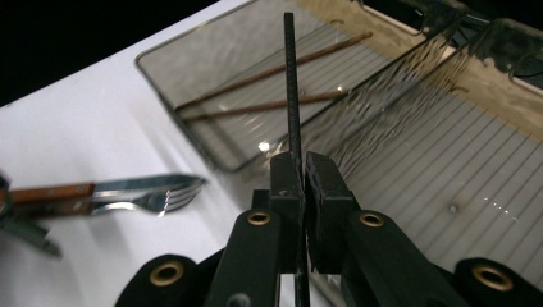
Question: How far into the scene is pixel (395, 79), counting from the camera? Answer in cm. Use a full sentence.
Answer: Pixel (395, 79) lies at roughly 23.4cm from the camera.

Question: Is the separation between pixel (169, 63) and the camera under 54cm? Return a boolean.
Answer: true

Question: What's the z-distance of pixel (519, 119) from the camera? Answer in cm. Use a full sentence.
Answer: Measured from the camera, pixel (519, 119) is 25.7cm away.

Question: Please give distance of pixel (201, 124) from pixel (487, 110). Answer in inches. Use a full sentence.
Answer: The real-world distance between pixel (201, 124) and pixel (487, 110) is approximately 11.3in.

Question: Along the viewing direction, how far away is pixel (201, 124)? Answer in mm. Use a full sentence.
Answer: Relative to the camera, pixel (201, 124) sits at a depth of 291mm.

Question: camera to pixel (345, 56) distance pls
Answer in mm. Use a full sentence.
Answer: Pixel (345, 56) lies at roughly 330mm from the camera.

